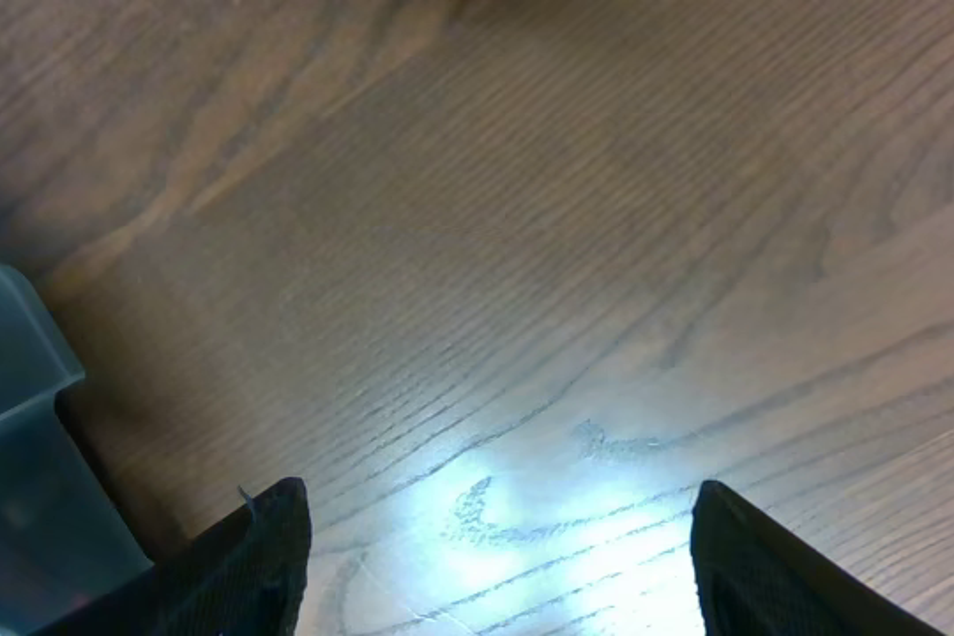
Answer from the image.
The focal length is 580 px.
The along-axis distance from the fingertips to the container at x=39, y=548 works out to 4.2 in.
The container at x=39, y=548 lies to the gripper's left.
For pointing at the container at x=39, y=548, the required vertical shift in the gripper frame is down.
